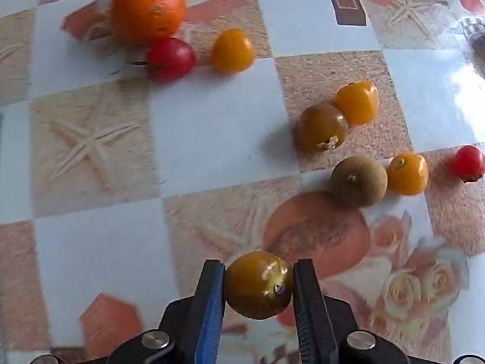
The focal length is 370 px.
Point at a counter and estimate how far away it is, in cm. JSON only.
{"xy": [197, 139], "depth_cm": 17.0}
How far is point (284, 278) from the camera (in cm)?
11.2
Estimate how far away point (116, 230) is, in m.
0.156
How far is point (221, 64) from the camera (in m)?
0.170
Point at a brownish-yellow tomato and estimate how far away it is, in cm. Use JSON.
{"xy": [259, 285], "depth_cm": 10.9}
